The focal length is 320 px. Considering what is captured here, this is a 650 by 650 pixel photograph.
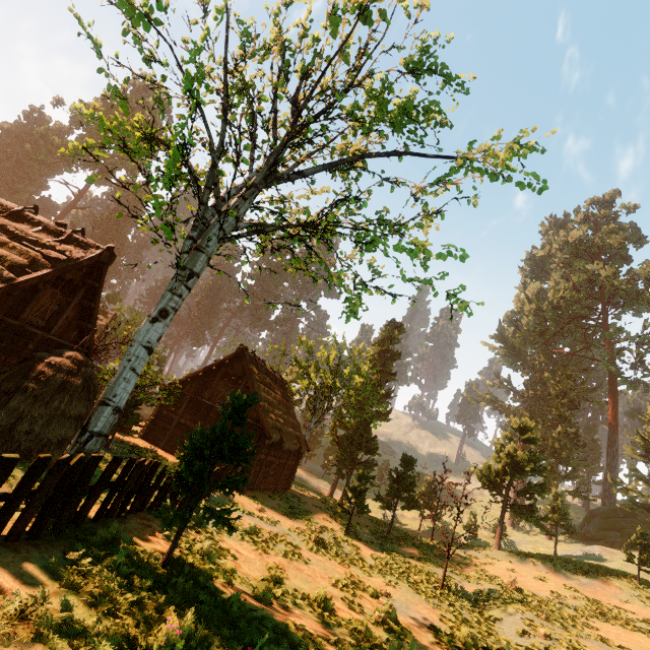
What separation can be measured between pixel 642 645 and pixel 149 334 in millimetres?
22516

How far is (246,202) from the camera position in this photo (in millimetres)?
9312

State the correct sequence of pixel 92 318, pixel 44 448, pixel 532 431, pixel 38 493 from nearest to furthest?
1. pixel 38 493
2. pixel 44 448
3. pixel 92 318
4. pixel 532 431

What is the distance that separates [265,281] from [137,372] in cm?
6531

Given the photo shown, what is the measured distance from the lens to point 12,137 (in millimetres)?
58781

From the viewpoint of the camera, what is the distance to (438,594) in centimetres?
1375

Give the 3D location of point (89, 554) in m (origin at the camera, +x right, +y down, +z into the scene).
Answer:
(-4.11, 4.01, 5.68)

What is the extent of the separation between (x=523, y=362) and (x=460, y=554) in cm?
5116

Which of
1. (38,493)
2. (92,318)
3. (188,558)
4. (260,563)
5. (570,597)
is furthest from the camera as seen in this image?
(570,597)

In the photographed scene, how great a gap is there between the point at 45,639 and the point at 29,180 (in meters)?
81.7

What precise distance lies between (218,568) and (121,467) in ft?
29.4

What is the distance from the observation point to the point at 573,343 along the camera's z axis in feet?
202

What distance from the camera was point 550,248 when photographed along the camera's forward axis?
6981 cm

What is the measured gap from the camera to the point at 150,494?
880 cm

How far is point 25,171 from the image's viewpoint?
2311 inches

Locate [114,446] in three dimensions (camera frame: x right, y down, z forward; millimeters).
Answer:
(-11145, 6418, 17188)

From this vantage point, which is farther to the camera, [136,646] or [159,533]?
[159,533]

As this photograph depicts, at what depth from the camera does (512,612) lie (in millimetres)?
12938

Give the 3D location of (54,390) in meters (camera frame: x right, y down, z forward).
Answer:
(-7.91, 1.91, 9.50)

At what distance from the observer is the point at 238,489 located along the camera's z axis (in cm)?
720

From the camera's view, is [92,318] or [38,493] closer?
[38,493]

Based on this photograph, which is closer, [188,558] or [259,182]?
[188,558]

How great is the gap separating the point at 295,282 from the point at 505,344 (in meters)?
46.9
